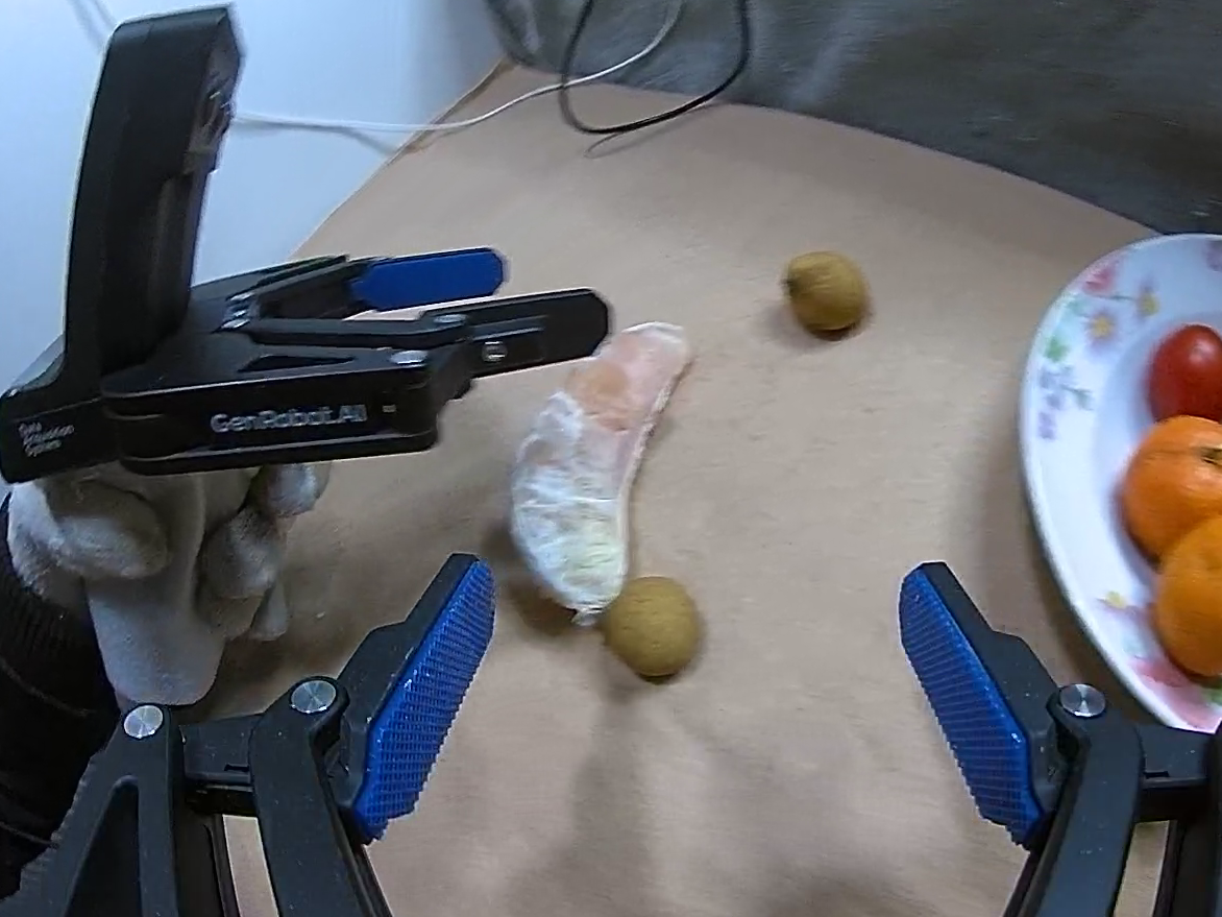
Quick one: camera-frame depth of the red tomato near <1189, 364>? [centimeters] 14.9cm
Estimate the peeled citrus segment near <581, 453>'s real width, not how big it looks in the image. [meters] 0.036m
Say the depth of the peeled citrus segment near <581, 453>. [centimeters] 19.9cm
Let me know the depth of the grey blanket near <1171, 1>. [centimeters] 14.1cm
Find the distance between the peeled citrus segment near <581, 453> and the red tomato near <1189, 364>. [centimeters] 19.1cm
